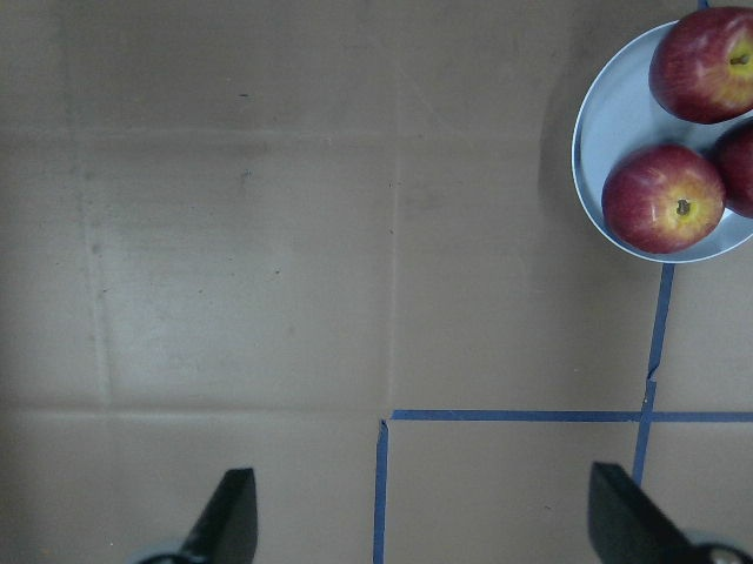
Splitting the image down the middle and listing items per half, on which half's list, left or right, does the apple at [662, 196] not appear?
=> left
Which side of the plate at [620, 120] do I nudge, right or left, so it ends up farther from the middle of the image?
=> left
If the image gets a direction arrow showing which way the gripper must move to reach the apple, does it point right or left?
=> right
